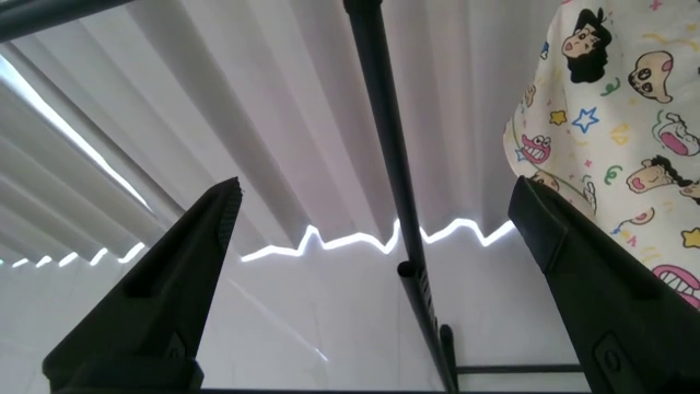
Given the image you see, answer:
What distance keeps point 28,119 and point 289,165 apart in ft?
2.48

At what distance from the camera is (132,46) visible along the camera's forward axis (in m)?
0.78

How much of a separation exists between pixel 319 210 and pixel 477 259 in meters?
0.56

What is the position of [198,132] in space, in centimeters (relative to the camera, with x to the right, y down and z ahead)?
(-39.0, -17.2, 96.2)

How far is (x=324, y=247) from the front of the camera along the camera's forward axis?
1392 mm

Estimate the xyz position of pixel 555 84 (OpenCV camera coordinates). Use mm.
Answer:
(277, -147, 463)

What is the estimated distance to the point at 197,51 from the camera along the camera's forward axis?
0.78m

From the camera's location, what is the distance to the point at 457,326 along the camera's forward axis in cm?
110.9

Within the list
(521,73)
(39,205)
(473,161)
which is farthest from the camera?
(39,205)

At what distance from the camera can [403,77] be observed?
0.83 meters

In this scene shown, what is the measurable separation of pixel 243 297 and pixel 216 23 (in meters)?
0.99

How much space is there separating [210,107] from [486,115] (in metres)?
0.68

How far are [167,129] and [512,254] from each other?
44.25 inches

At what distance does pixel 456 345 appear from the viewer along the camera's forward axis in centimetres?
107.7

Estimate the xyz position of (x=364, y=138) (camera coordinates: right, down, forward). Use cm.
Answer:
(5.7, -15.9, 97.4)

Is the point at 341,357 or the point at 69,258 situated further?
the point at 69,258

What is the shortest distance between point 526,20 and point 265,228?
101.4cm

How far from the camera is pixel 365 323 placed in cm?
119.2

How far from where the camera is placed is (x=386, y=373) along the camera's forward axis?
1080mm

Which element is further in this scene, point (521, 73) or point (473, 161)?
point (473, 161)

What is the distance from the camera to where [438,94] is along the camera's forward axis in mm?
861

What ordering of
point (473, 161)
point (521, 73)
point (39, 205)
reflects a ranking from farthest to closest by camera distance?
1. point (39, 205)
2. point (473, 161)
3. point (521, 73)
